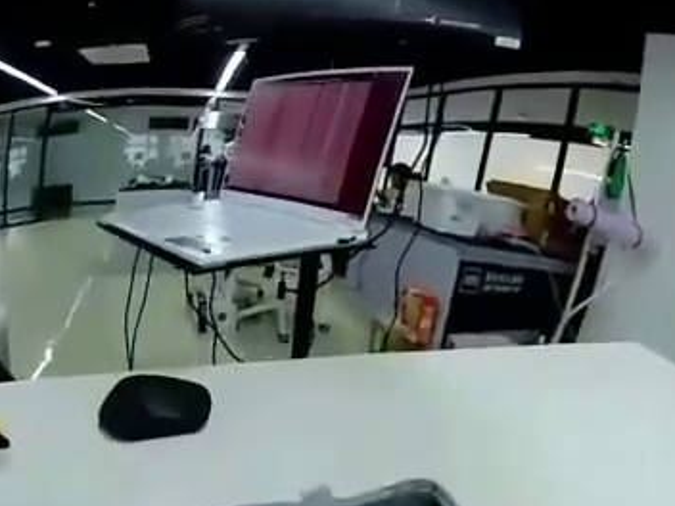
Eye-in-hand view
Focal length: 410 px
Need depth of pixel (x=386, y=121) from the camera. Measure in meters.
0.557
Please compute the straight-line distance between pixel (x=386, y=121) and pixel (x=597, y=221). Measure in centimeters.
176.3
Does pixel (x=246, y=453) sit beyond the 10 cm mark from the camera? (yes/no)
yes
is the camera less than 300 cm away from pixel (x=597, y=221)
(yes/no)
yes
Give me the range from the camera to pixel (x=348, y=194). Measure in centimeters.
57.7
